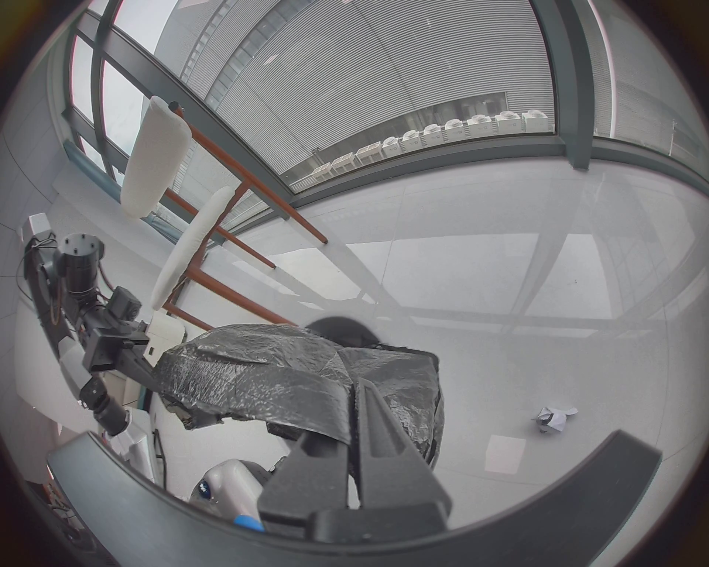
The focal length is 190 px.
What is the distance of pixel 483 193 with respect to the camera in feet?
1.579

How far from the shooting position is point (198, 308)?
54.81 inches

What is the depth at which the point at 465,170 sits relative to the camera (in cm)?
56.3

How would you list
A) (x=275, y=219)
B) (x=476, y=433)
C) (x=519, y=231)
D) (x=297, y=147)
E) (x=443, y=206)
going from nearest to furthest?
(x=476, y=433)
(x=519, y=231)
(x=443, y=206)
(x=297, y=147)
(x=275, y=219)

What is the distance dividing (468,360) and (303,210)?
1093mm

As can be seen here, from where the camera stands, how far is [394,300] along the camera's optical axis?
0.490m

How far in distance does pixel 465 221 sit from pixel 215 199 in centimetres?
66.1

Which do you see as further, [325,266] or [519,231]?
[325,266]

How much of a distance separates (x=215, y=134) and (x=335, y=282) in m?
1.038

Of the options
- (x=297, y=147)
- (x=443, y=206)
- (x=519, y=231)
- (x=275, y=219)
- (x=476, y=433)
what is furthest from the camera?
(x=275, y=219)

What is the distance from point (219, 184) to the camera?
1.112 metres

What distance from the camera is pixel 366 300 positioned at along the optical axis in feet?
1.772

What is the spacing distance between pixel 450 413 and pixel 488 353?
14.2 centimetres

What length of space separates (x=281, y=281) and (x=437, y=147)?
0.875m

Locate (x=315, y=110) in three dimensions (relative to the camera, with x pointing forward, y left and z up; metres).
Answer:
(0.636, 0.157, 0.741)

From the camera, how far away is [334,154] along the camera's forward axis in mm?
821

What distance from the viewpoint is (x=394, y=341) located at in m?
0.439

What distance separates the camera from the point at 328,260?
71.8 centimetres

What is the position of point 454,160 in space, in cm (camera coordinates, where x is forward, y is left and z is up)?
(59.4, -38.5, 46.5)

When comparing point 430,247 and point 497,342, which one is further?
point 430,247

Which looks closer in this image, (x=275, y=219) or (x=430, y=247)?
(x=430, y=247)

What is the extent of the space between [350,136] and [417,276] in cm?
69.5

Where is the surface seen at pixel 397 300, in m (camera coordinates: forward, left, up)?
(0.485, -0.116, -0.044)
